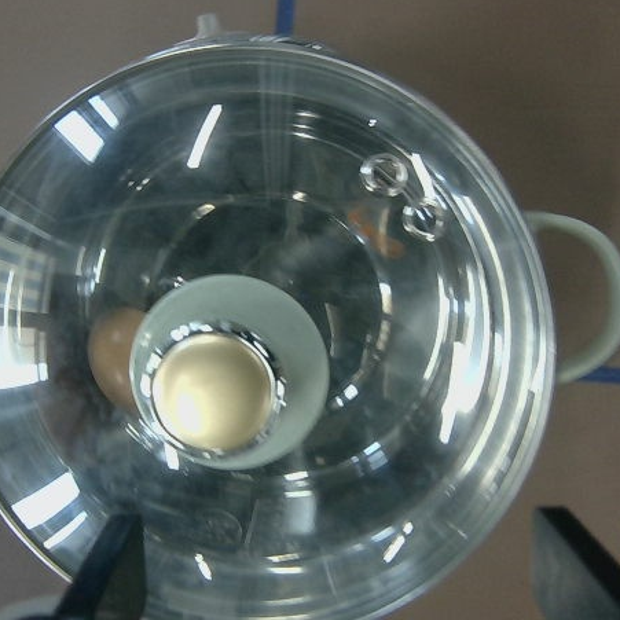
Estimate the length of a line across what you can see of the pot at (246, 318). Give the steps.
True span ≈ 24.0 cm
Edges: (4, 171), (500, 515)
Apparent span = √((500 - 4)² + (515 - 171)²) = 604 px
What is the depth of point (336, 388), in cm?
34.7
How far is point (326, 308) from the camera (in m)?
0.344
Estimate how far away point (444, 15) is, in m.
0.355
